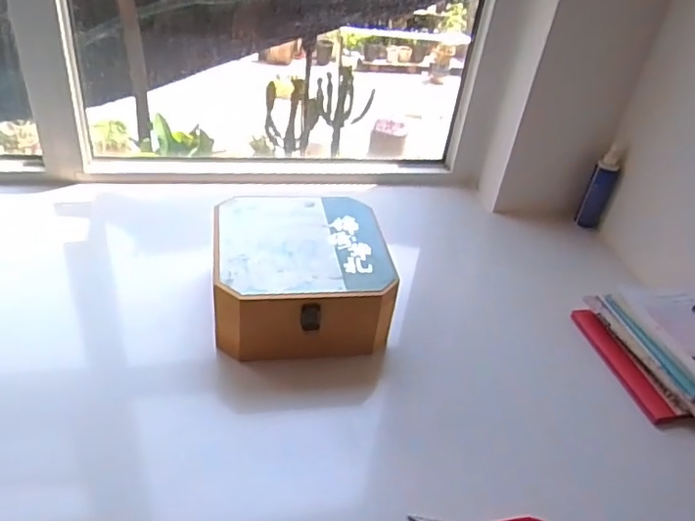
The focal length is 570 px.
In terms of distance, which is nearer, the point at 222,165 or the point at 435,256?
the point at 222,165

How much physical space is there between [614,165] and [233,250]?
0.741 meters

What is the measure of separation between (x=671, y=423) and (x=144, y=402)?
118.6cm

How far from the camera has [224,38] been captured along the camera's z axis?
1806 mm

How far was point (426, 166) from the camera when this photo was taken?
124.6 centimetres

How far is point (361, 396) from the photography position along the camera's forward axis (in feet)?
2.748

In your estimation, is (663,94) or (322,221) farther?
(663,94)

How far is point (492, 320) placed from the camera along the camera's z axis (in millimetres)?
1267

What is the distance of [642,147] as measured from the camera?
1.001 meters

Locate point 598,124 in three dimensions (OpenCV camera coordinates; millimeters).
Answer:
(476, -257, 1083)

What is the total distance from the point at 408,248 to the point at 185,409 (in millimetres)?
710

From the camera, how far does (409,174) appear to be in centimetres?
126.6

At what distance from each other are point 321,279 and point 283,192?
604 millimetres

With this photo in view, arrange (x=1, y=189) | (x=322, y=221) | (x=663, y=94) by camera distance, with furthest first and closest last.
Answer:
(x=1, y=189) > (x=663, y=94) > (x=322, y=221)

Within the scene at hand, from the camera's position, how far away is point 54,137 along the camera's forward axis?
39.92 inches

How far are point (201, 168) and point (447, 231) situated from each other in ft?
1.919

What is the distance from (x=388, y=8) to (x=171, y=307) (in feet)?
3.374

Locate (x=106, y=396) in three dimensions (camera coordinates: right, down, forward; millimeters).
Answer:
(-613, 345, 1452)

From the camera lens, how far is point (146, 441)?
1.461 meters

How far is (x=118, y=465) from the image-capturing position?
56.89 inches

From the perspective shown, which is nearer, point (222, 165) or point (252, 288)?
point (252, 288)

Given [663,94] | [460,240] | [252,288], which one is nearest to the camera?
[252,288]

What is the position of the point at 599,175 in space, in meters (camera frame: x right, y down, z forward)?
(0.486, -0.163, 1.100)
